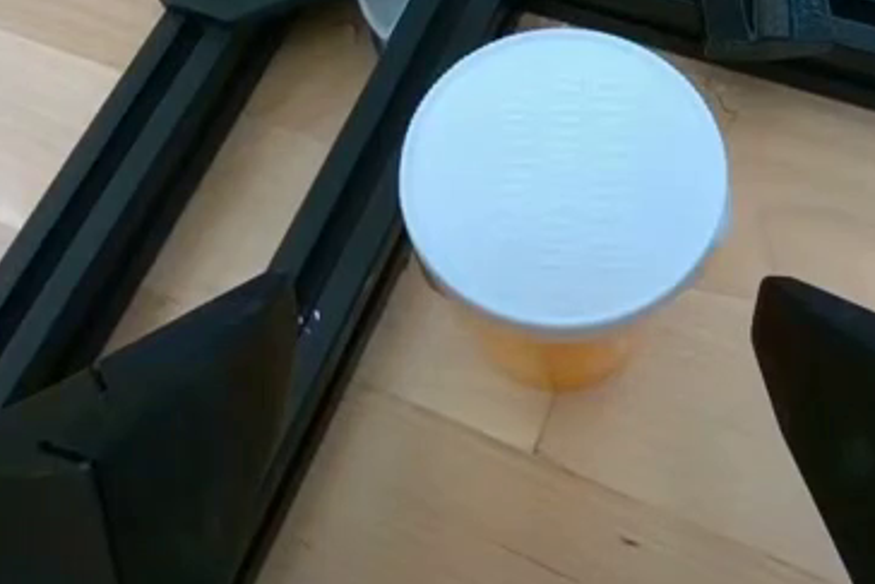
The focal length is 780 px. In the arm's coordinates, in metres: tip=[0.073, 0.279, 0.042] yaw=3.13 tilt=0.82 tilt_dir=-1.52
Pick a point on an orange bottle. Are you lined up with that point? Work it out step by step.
Orange bottle: pixel (563, 210)
Going straight down, the gripper lands at: (523, 323)
Gap right in the picture ≈ 0.006 m
Gap up in the picture ≈ 0.013 m
Picture right, in the arm's axes = (cos(yaw), sin(yaw)) = (cos(3.13), sin(3.13)) = (-1.000, 0.012)
Picture up, in the arm's axes = (-sin(yaw), cos(yaw)) = (-0.012, -1.000)
Move = gap right × picture right + gap up × picture up = 0.006 × (-1.000, 0.012) + 0.013 × (-0.012, -1.000) = (-0.006, -0.013) m
Target = tip + move = (0.073, 0.279) + (-0.006, -0.013) = (0.067, 0.266) m
Distance to move = √((-0.006)² + (-0.013)²) = 0.014 m
Lined up (within 0.02 m)? 0.014 < 0.02, so yes
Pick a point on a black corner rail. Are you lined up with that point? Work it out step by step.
Black corner rail: pixel (371, 133)
Going straight down, the gripper lands at: (523, 323)
Gap right in the picture ≈ -0.031 m
Gap up in the picture ≈ 0.053 m
Picture right, in the arm's axes = (cos(yaw), sin(yaw)) = (cos(3.13), sin(3.13)) = (-1.000, 0.012)
Picture up, in the arm's axes = (-sin(yaw), cos(yaw)) = (-0.012, -1.000)
Move = gap right × picture right + gap up × picture up = -0.031 × (-1.000, 0.012) + 0.053 × (-0.012, -1.000) = (0.030, -0.053) m
Target = tip + move = (0.073, 0.279) + (0.030, -0.053) = (0.103, 0.226) m
Distance to move = √(0.030² + (-0.053)²) = 0.061 m
Lined up (within 0.02 m)? 0.061 ≥ 0.02, so no
